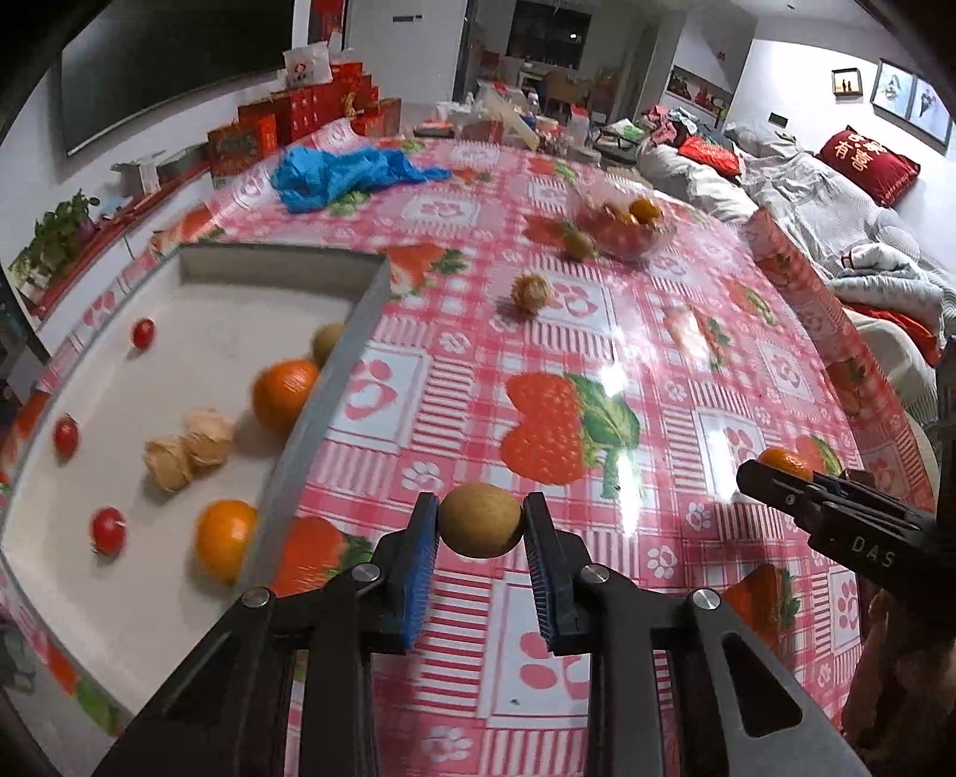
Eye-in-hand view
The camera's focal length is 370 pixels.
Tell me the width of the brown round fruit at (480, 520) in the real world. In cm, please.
About 2.5 cm

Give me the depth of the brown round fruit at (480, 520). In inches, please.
About 4.1 in

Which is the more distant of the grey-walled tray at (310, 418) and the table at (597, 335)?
The table

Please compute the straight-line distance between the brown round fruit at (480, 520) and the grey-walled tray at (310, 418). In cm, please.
About 9.2 cm

